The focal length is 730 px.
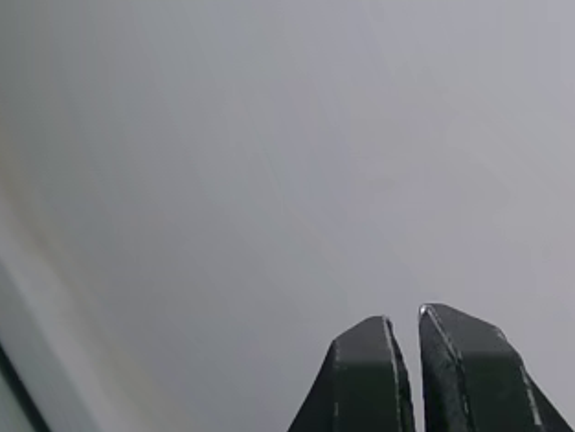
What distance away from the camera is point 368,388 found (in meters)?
0.070

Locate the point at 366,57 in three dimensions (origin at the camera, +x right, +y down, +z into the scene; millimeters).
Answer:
(92, -179, 849)

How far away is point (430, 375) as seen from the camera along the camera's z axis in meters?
0.082

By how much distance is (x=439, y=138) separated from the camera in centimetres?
81.1

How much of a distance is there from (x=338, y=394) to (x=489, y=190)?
2.450ft

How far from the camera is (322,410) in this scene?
7.0 cm

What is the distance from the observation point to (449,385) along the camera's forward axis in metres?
0.074

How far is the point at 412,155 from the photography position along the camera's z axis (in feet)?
2.766

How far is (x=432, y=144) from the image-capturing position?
81.8cm

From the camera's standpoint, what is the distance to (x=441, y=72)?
30.92 inches

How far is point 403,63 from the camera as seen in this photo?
0.816 metres

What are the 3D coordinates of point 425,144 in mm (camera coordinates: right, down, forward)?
(157, -80, 826)

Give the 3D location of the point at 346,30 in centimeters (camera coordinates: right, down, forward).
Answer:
(6.9, -21.2, 85.9)
